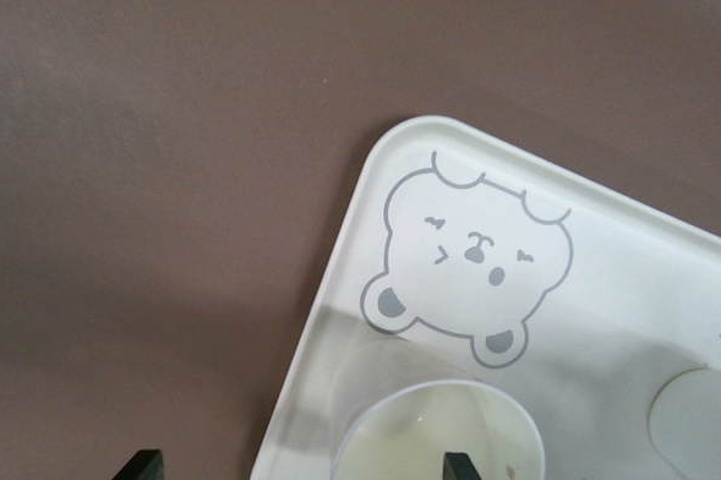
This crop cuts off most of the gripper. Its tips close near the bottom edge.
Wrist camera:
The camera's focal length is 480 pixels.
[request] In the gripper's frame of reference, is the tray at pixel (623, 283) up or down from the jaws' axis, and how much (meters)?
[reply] 0.063 meters up
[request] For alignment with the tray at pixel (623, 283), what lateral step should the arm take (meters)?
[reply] 0.163 meters right
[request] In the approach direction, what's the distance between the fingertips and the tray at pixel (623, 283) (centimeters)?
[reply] 9.0 centimeters
